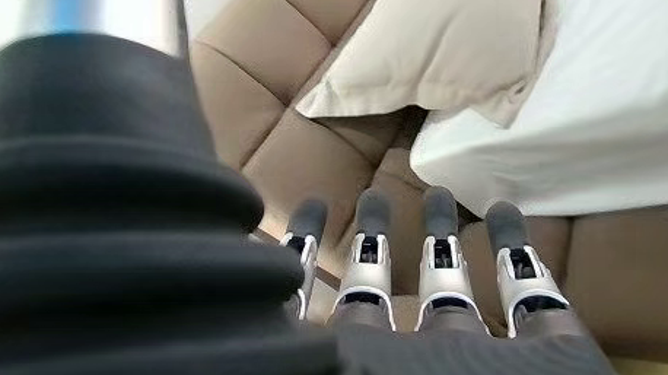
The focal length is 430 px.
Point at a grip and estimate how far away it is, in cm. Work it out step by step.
Position in the image: (508, 229)
Edges: (488, 229), (523, 221)
Size in pixels = sqrt((523 - 488)^2 + (229 - 221)^2) = 36 px
Physical size ≈ 1.2 cm
Depth = focal length * physical size / size in pixels = 430 * 1.2 / 36 = 14.3 cm
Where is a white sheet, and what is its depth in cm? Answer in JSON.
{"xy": [662, 102], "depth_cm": 46.2}
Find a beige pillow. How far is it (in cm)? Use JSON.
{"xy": [449, 40], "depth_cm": 70.1}
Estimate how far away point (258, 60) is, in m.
0.776
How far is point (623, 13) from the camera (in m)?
0.572
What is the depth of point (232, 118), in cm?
73.7
